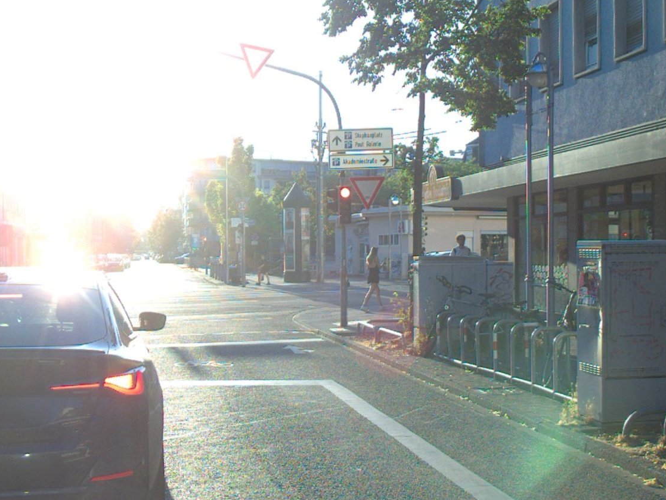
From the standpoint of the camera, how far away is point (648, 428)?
8.78 meters

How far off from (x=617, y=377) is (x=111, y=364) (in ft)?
18.5

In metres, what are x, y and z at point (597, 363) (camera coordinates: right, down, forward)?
(2.48, 1.02, 9.10)

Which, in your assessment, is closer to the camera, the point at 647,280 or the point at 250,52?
the point at 647,280

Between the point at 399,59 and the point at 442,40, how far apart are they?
39.3 inches

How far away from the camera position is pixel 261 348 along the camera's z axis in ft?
56.2

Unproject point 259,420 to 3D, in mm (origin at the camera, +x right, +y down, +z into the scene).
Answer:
(-719, 1580, 9317)

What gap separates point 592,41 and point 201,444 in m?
15.3

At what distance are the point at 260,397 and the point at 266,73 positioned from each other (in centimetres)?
1195

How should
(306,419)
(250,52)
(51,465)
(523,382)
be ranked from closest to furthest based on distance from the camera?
(51,465) < (306,419) < (523,382) < (250,52)

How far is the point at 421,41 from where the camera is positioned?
53.9ft

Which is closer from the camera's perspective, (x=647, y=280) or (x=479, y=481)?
(x=479, y=481)

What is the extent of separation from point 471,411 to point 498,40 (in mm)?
8212

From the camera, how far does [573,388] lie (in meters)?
11.0

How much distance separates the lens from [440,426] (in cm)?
918

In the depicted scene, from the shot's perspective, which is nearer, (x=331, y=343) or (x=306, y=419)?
(x=306, y=419)

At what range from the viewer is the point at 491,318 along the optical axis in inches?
502

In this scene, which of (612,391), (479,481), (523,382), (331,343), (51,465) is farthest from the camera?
(331,343)

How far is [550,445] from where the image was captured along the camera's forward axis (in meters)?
8.30

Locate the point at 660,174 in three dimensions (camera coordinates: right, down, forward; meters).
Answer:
(5.86, -1.29, 17.37)

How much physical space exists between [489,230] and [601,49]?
40821 mm

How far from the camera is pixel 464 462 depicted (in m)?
7.46

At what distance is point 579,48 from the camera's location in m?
20.5
